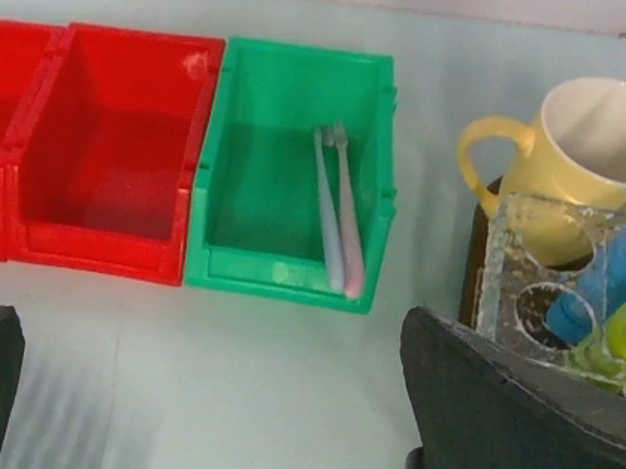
Can you tell how much farther the camera is from pixel <296, 130> than from pixel <27, 215> in cm? Leave out the unit. 11.7
What's the camera's distance to pixel <224, 96> in cm? Leave out the unit. 43.2
Pixel <67, 265> — depth in cm? Leave out the unit. 40.1
Could you estimate how far pixel <105, 244> is from the camera in cm? Leave out the unit. 39.8
